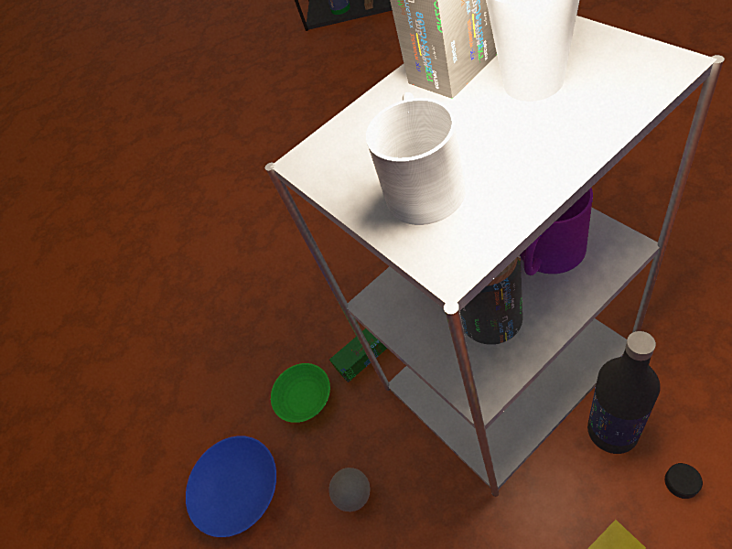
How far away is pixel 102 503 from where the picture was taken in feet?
3.38

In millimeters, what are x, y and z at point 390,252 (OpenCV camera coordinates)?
(20, -19, 469)

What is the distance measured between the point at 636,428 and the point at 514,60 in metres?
0.55

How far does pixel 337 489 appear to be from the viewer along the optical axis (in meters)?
0.88

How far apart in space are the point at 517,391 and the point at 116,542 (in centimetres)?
77.6

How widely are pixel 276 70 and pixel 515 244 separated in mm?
1456

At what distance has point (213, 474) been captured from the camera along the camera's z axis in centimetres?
99.9

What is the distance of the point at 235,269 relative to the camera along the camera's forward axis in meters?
1.28

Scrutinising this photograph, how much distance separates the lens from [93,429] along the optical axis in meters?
1.13

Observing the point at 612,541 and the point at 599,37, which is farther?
the point at 612,541

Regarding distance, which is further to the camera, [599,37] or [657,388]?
[657,388]

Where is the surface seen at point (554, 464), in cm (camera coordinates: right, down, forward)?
(29.8, 30.0, 87.8)

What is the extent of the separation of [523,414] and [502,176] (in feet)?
1.82

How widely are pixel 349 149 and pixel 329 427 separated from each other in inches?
23.87

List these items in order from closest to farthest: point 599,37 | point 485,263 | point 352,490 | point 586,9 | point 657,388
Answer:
1. point 485,263
2. point 599,37
3. point 657,388
4. point 352,490
5. point 586,9

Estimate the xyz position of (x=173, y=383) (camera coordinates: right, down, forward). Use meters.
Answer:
(-0.397, 0.225, 1.144)

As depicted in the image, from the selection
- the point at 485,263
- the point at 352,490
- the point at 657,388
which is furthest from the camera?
the point at 352,490

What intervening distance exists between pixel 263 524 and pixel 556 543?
1.537ft

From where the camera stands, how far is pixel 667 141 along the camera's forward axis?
1184mm

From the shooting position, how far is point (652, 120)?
1.580 ft

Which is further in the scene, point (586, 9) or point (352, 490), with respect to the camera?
point (586, 9)

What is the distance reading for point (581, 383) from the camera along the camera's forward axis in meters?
0.93

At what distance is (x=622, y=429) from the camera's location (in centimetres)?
77.7
